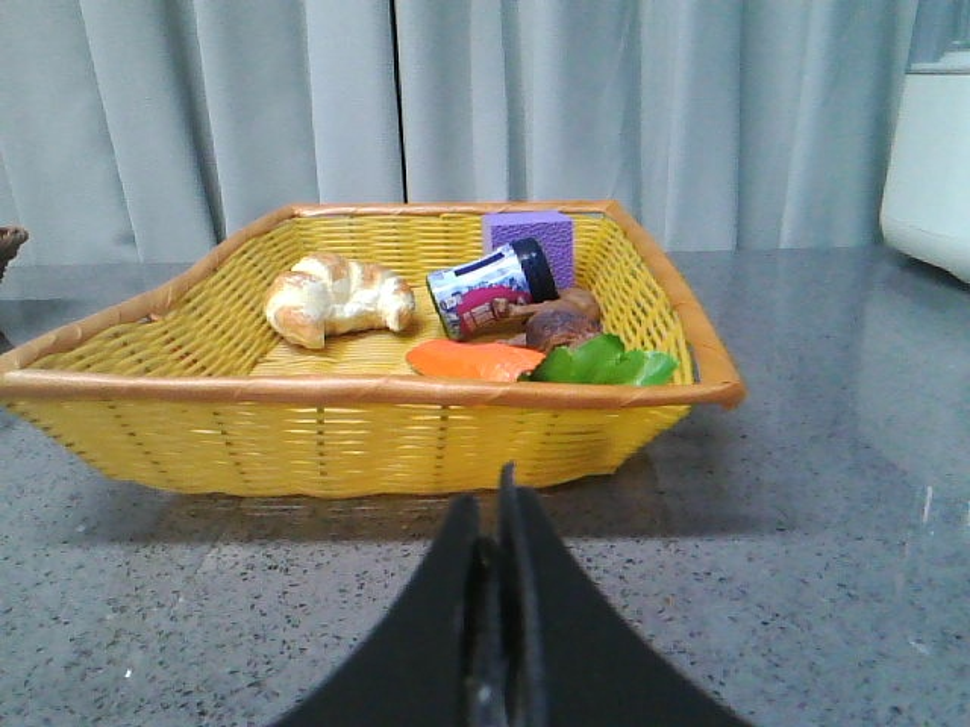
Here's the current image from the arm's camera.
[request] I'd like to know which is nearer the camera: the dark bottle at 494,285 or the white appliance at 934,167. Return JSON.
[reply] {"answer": "dark bottle"}
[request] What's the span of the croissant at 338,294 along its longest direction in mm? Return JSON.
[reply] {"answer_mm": 96}
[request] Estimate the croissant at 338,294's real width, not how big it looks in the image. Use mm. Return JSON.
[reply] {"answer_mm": 54}
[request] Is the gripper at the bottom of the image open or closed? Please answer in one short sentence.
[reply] The gripper appears to be closed.
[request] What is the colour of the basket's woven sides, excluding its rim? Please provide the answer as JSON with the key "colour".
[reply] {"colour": "yellow"}
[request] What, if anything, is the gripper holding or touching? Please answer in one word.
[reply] Nothing
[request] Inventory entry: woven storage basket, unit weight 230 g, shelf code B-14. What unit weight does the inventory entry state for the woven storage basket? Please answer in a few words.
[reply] 230 g
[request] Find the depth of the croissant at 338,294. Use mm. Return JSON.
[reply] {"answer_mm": 498}
